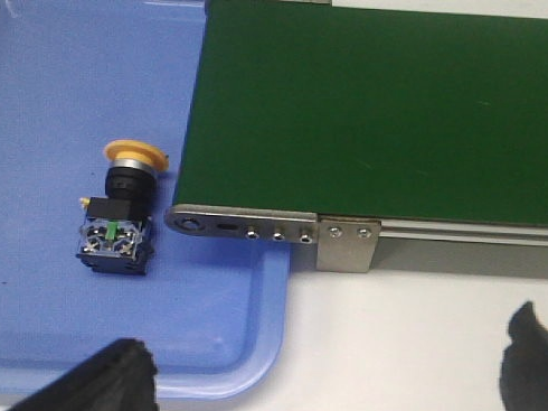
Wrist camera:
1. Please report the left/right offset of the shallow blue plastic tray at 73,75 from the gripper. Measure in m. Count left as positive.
0.178
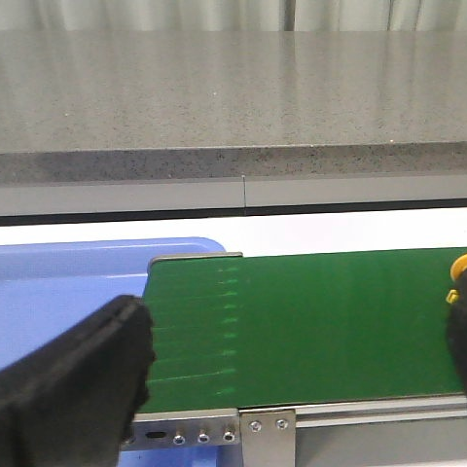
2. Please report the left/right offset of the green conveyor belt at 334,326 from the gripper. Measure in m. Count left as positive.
-0.027
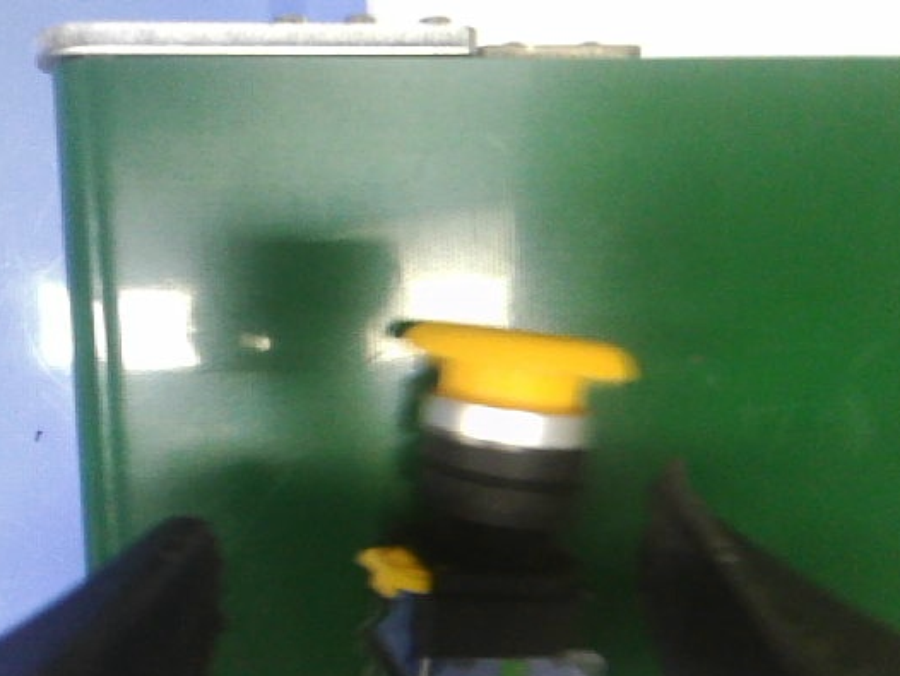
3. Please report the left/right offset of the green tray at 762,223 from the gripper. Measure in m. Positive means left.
-0.060
